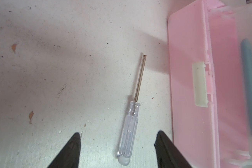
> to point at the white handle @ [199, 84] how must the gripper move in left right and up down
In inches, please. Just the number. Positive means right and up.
[+3.8, +0.1]
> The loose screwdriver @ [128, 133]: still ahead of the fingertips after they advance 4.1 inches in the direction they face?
No.
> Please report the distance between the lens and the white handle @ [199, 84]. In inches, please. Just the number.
5.9
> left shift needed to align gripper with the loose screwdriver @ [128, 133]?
No.
